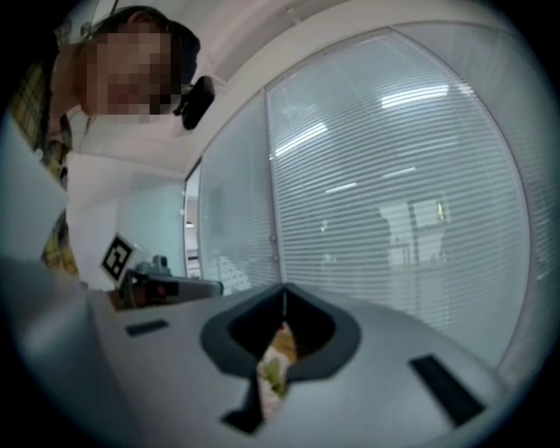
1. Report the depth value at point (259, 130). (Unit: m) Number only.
0.769
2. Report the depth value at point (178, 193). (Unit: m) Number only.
1.849
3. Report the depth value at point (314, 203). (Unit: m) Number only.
0.532
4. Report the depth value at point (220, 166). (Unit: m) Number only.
1.046
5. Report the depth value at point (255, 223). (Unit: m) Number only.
0.733
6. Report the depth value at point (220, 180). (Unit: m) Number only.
1.017
